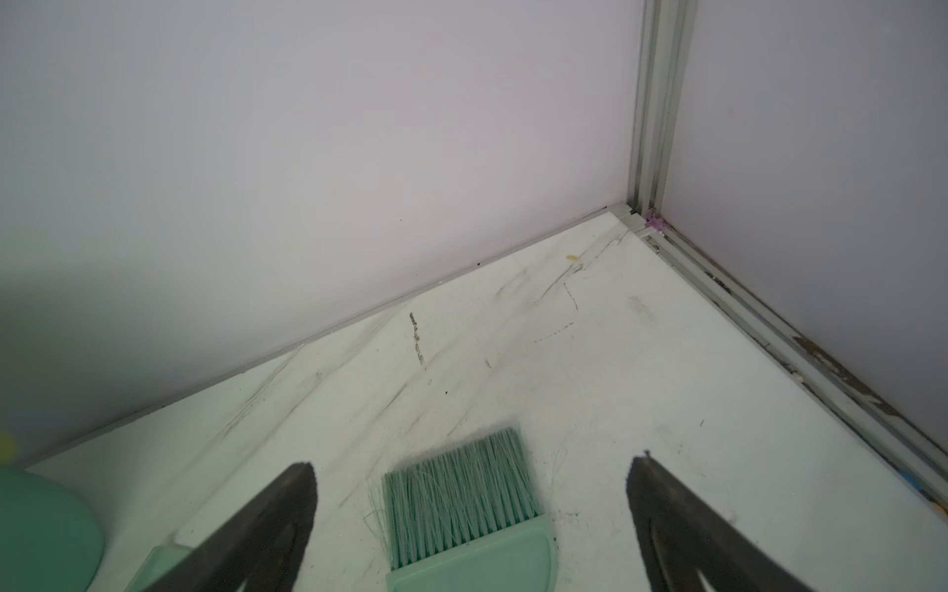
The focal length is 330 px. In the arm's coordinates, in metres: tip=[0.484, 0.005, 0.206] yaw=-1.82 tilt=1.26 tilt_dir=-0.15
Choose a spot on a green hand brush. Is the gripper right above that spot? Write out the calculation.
Green hand brush: at (469, 529)
Going straight down, the gripper lands at: (545, 568)
Gap right in the picture ≈ -0.051 m
Gap up in the picture ≈ 0.023 m
Picture right, in the arm's axes = (cos(yaw), sin(yaw)) = (cos(-1.82), sin(-1.82)) = (-0.247, -0.969)
Picture up, in the arm's axes = (-sin(yaw), cos(yaw)) = (0.969, -0.247)
Move = gap right · picture right + gap up · picture up = -0.051 · (-0.247, -0.969) + 0.023 · (0.969, -0.247) = (0.035, 0.044) m
Goal = tip + move = (0.484, 0.005) + (0.035, 0.044) = (0.519, 0.049) m
Distance to move = √(0.035² + 0.044²) = 0.056 m
Lined up (within 0.02 m)? 0.056 ≥ 0.02, so no
